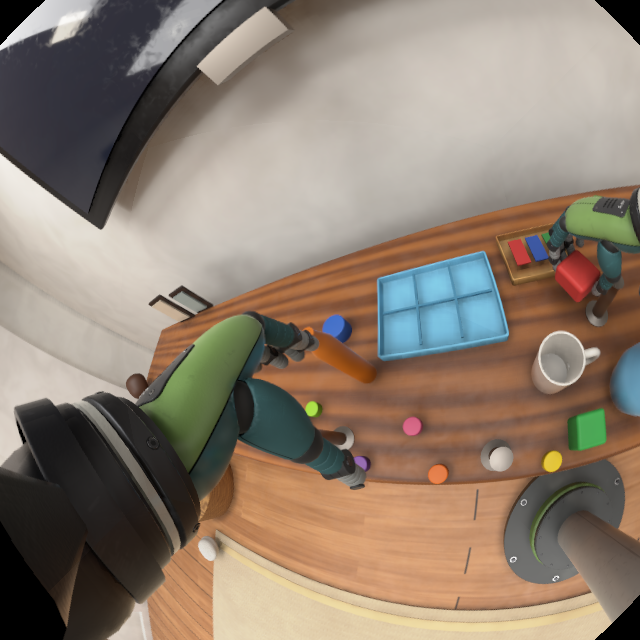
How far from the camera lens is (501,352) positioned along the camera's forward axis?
0.302 metres

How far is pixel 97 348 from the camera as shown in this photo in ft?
6.640

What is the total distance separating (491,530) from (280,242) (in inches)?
55.83

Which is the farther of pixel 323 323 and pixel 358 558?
pixel 358 558

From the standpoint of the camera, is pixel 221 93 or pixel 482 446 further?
pixel 221 93

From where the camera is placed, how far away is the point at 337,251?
37.56 inches

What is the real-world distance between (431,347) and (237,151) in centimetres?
70.7

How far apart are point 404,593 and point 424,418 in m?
1.079

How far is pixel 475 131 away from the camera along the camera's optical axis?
1.459 feet

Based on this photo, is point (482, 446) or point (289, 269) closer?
point (482, 446)

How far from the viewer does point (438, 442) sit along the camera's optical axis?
0.993 ft

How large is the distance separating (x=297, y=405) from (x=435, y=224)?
85.3cm

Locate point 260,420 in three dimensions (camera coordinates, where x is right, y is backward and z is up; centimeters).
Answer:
(-2.3, -9.1, -3.9)

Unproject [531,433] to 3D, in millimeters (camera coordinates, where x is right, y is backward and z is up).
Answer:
(279, -229, -149)

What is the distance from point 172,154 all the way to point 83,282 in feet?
5.036

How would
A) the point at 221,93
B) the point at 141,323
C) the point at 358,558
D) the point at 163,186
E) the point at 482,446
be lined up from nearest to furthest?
1. the point at 482,446
2. the point at 221,93
3. the point at 163,186
4. the point at 358,558
5. the point at 141,323

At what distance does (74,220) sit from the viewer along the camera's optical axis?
780 mm

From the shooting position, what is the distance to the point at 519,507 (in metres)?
0.534

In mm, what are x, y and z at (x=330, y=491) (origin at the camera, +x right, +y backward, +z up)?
(51, -1038, -831)

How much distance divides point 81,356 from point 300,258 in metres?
2.678

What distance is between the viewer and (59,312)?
167.4cm

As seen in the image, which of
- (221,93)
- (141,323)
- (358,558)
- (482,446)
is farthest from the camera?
(141,323)

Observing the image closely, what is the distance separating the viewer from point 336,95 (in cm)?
43.9
